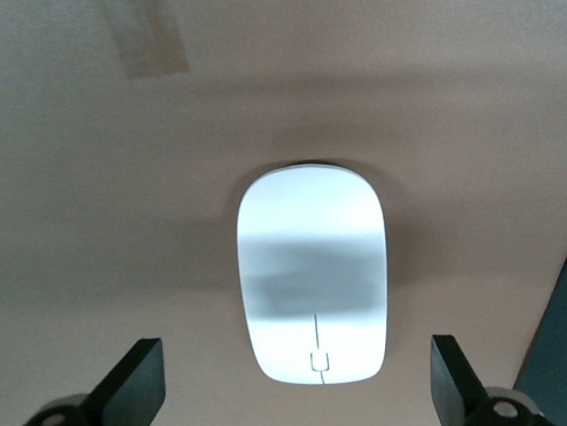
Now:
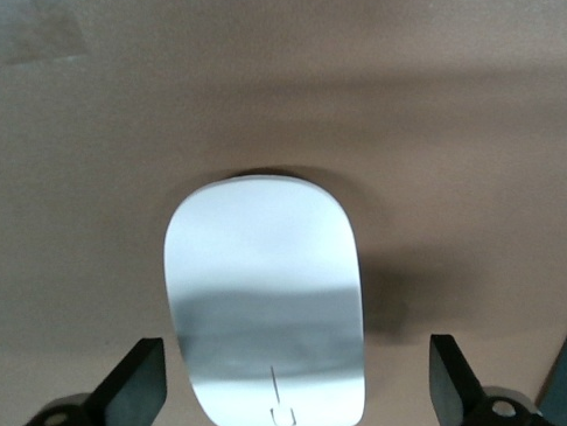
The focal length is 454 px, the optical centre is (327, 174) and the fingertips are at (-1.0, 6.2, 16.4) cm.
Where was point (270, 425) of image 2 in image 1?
[308, 370]
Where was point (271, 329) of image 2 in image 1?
[317, 282]
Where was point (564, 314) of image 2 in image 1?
[544, 283]
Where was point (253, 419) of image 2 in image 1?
[295, 361]
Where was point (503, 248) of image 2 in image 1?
[495, 226]
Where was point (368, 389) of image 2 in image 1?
[387, 343]
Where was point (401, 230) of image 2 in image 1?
[417, 210]
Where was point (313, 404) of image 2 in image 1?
[345, 347]
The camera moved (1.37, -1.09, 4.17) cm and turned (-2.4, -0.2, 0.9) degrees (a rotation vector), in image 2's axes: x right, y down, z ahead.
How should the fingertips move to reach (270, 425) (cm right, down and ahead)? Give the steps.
In image 1: (308, 370)
Lens distortion: small
Corrected for the turn = (308, 370) rotated by (2.4, 0.2, -0.9) degrees = (313, 348)
Disparity in y = 348 - 425 = -77 px
Pixels from centre = 348 - 174 = 174 px
Depth = (focal length * move down - pixels from centre * move ahead) / disparity = (454 * (-1.09) - 174 * 4.17) / (-77) = (-494.86 - 725.58) / (-77) = -1220.44 / (-77) = 15.8 cm
Right of the camera = (x - centre x) * depth / focal length = (270 - 327) * 15.8 / 454 = -2.0 cm
Down from the camera = (y - centre y) * depth / focal length = (425 - 174) * 15.8 / 454 = 8.7 cm
Offset = (right, down, depth) - fingertips = (-2.0, 8.7, 15.8) - (-1.0, 6.2, 16.4) = (-1.0, 2.5, -0.6) cm
Would closing now pinch that exact spot? no
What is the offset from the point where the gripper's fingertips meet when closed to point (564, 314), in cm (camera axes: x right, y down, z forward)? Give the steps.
In image 1: (544, 283)
Lens distortion: small
Corrected for the turn = (544, 283) rotated by (2.4, 0.2, -0.9) degrees = (546, 260)
Disparity in y = 260 - 314 = -54 px
Pixels from centre = 260 - 174 = 86 px
Depth = (focal length * move down - pixels from centre * move ahead) / disparity = (454 * (-1.09) - 86 * 4.17) / (-54) = (-494.86 - 358.62) / (-54) = -853.48 / (-54) = 15.8 cm
Right of the camera = (x - centre x) * depth / focal length = (564 - 327) * 15.8 / 454 = 8.2 cm
Down from the camera = (y - centre y) * depth / focal length = (314 - 174) * 15.8 / 454 = 4.9 cm
Offset = (right, down, depth) - fingertips = (8.2, 4.9, 15.8) - (-1.0, 6.2, 16.4) = (9.2, -1.3, -0.6) cm
Would closing now pinch that exact spot? no
